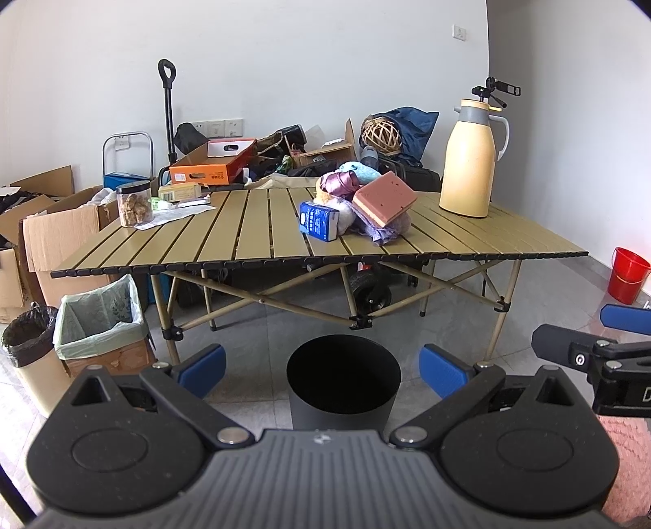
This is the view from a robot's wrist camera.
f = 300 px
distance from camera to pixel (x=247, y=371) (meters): 0.894
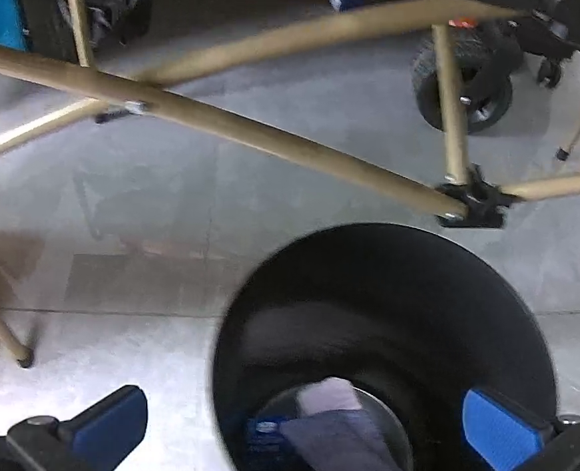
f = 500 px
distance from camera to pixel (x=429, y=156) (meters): 0.782
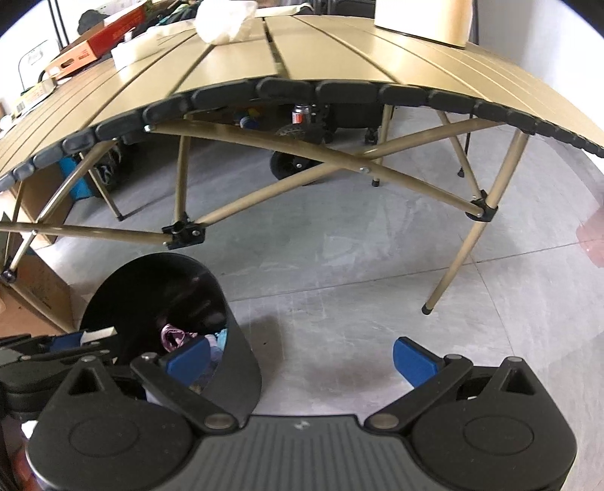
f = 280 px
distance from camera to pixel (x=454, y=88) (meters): 0.121
